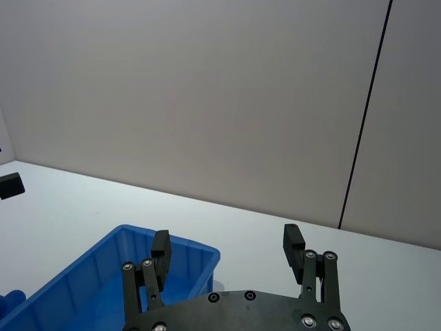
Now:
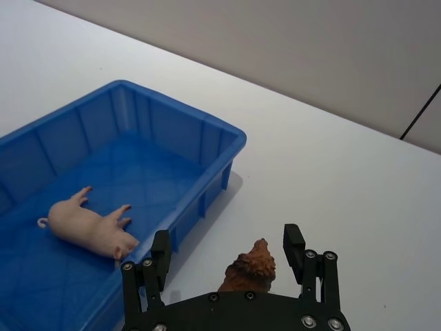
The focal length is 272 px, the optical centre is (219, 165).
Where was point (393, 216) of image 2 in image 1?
[343, 292]
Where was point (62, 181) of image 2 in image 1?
[80, 316]
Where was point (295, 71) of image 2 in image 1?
[249, 191]
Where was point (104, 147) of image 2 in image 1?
[111, 280]
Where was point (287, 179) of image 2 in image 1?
[258, 279]
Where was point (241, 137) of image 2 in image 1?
[216, 254]
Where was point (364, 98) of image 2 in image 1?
[303, 203]
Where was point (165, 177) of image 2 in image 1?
[163, 296]
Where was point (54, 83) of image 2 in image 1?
[60, 233]
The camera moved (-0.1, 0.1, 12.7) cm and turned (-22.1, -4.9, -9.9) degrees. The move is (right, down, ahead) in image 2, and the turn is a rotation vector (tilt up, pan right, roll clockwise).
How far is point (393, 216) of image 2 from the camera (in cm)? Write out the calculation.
In image 1: (343, 292)
Lens distortion: small
With the camera's turn undone = (343, 292) rotated by (22.1, 4.9, 9.9) degrees = (343, 201)
Shift in x = 343 - 393 = -50 px
Pixels from centre = 343 - 219 = 124 px
Depth = (focal length · move right - pixels from centre · move ahead) / shift = (272 · (-0.1) - 124 · 12.7) / (-50) = (-27.2 - 1574.8) / (-50) = -1602 / (-50) = 32.0 cm
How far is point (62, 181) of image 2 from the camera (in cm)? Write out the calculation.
In image 1: (80, 316)
Lens distortion: small
With the camera's turn undone = (80, 316) rotated by (22.1, 4.9, 9.9) degrees = (109, 176)
Shift in x = 109 - 62 = 47 px
Pixels from centre = 109 - 219 = -110 px
Depth = (focal length · move right - pixels from centre · move ahead) / shift = (272 · (-0.1) - (-110) · 12.7) / 47 = (-27.2 - (-1397)) / 47 = 1369.8 / 47 = 29.1 cm
